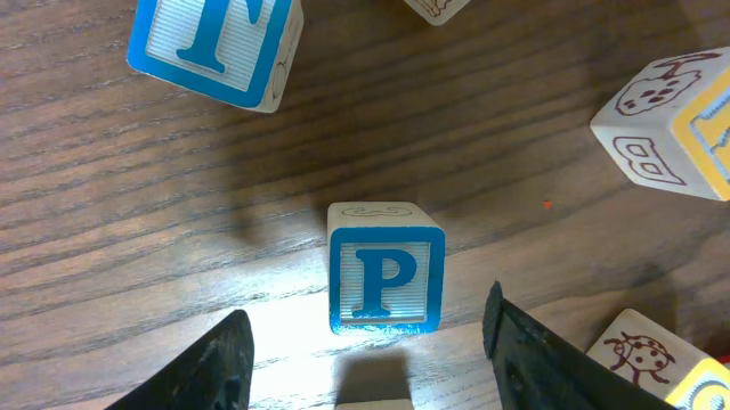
* **left-right and up-down from the gripper axis to the blue-framed cube near (x=213, y=46) (cm; count left and up as positive):** +3.2, +6.9
* **remaining fingertip advance to the blue-framed cube near (x=213, y=46) (cm):** 1.4
